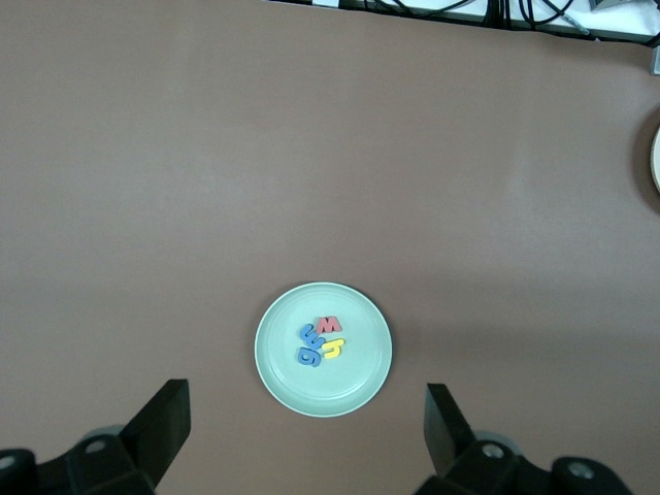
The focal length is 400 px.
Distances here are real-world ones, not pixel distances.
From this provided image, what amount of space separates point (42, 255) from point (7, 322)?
4.60 inches

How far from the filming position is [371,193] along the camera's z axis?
1.957ft

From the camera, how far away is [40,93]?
1.937 ft

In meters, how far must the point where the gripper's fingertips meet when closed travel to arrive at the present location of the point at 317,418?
0.49

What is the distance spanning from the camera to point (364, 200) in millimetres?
597

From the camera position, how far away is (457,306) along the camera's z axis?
1.977ft

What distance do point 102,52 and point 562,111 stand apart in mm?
691

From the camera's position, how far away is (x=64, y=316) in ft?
1.99

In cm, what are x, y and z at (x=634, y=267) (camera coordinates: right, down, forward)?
(45.7, 2.4, 60.0)

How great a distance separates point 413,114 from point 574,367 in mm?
456

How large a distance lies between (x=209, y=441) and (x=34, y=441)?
0.27m

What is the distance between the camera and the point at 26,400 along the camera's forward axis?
610mm

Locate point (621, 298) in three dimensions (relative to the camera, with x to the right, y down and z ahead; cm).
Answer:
(43.8, 7.1, 60.2)

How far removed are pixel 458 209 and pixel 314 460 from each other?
442mm

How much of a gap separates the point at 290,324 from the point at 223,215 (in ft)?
0.63

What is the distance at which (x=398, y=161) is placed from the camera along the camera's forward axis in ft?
1.95

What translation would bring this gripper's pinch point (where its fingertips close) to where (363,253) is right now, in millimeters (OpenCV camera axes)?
(56, -61, 436)

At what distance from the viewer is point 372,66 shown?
1.935 ft

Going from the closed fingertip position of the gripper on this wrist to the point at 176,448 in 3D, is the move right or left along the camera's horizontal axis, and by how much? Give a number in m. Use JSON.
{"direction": "left", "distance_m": 0.045}

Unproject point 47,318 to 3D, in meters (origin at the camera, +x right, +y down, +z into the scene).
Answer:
(-0.436, 0.101, 0.605)

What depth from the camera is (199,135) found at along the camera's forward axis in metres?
0.59

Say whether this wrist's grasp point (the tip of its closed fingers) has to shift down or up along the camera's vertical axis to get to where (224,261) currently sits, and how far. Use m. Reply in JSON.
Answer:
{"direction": "up", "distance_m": 0.048}
